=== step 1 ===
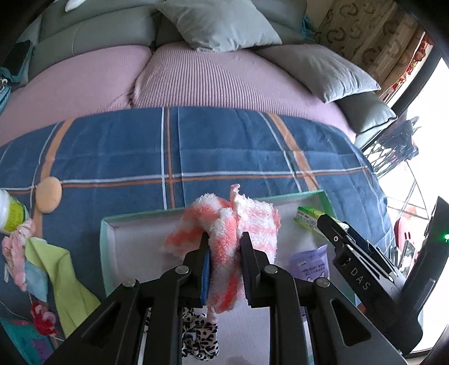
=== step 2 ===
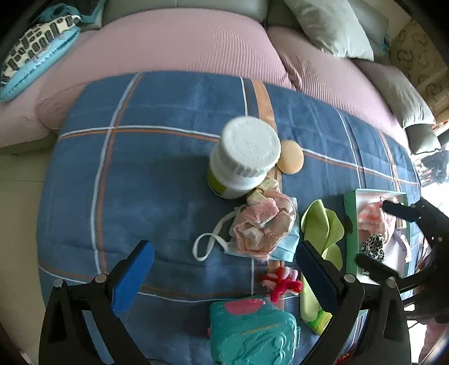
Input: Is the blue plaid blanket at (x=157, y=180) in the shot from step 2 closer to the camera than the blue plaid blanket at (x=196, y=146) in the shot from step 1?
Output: Yep
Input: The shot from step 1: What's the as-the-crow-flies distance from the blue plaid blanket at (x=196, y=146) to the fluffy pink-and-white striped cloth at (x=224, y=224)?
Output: 0.160 m
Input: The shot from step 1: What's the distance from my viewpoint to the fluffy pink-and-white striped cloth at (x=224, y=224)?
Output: 0.114 m
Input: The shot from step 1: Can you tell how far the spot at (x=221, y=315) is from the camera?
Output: 0.152 m
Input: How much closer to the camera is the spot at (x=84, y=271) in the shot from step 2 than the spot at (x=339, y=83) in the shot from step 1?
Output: 0.236 m
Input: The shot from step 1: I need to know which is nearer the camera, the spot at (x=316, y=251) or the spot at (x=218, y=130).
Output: The spot at (x=316, y=251)
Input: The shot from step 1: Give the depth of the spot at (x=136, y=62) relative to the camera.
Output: 0.399 m
